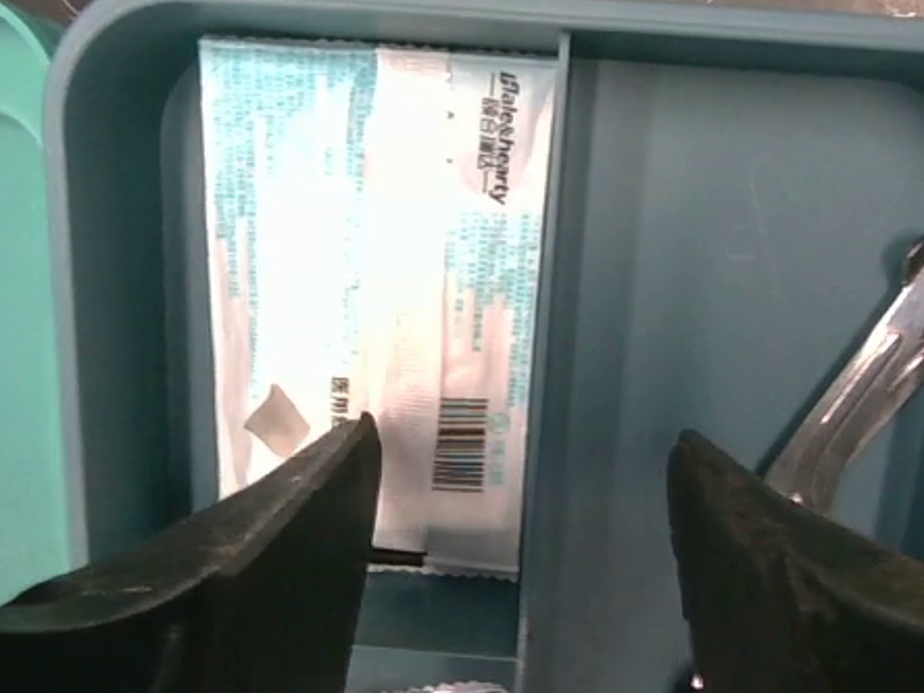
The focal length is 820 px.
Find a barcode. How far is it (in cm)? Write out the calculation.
Position in the image: (464, 418)
Endpoints: (457, 492), (462, 400)
Span in pixels = sqrt((462 - 457)^2 + (492 - 400)^2) = 92 px
Real span ≈ 1.8 cm
Distance = focal length * real span / span in pixels = 820 * 1.8 / 92 = 16.0 cm
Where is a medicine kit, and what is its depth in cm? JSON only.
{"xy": [749, 172], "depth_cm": 14.7}
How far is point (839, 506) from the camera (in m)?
0.16
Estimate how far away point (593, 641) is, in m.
0.17
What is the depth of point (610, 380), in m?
0.16
